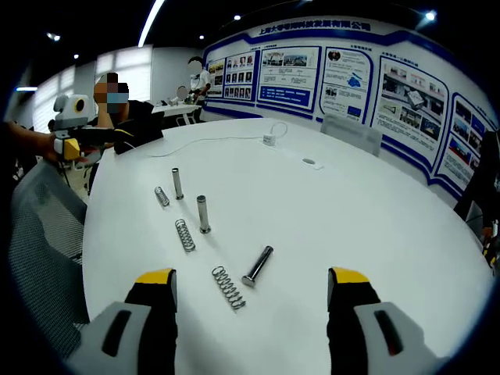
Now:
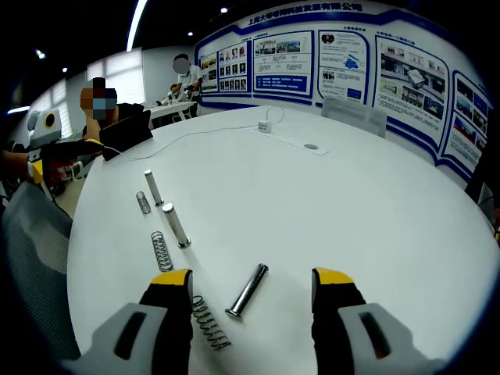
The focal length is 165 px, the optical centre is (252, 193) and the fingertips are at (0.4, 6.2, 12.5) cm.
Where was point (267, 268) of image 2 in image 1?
[272, 249]
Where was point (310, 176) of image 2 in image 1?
[308, 187]
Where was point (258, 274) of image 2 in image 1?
[266, 253]
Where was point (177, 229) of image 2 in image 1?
[203, 216]
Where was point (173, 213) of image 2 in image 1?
[204, 203]
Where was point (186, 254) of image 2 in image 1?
[207, 238]
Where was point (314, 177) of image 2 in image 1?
[311, 188]
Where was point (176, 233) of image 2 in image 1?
[201, 220]
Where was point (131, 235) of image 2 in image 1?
[149, 223]
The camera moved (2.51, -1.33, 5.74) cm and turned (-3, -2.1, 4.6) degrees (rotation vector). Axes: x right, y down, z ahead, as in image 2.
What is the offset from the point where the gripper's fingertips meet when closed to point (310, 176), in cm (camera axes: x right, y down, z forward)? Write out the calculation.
Match in image 1: (308, 187)
Lens distortion: small
With the camera's turn undone = (308, 187) rotated by (3, 2.1, -4.6) degrees = (314, 173)
Disparity in x = 314 − 310 = 4 px, too small to triangulate
Estimated depth ≈ 29.3 cm
Right of the camera ≈ 10.7 cm
Down from the camera ≈ -3.0 cm
From the fingertips = (right, down, depth) − fingertips = (10.7, -3.0, 29.3) − (0.4, 6.2, 12.5) = (10.3, -9.2, 16.8) cm
Would the fingertips close on that exact spot? no
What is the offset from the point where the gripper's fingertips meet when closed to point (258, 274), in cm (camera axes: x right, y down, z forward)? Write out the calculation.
Match in image 1: (266, 253)
Lens distortion: too large to triangulate
Estimated depth ≈ 13.7 cm
Right of the camera ≈ 0.5 cm
Down from the camera ≈ 7.4 cm
From the fingertips = (right, down, depth) − fingertips = (0.5, 7.4, 13.7) − (0.4, 6.2, 12.5) = (0.1, 1.2, 1.2) cm
Would the fingertips close on that exact spot? maybe
